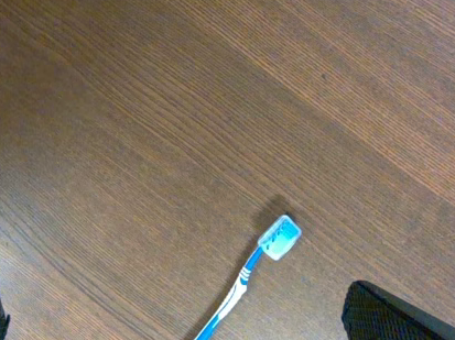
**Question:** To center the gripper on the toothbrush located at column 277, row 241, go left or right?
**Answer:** Right, I think.

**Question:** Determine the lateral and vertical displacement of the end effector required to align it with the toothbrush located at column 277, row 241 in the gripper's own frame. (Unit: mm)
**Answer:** Go 87 millimeters to the right and 119 millimeters down.

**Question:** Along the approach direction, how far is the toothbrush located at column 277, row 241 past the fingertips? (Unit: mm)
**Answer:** Something like 188 millimeters.

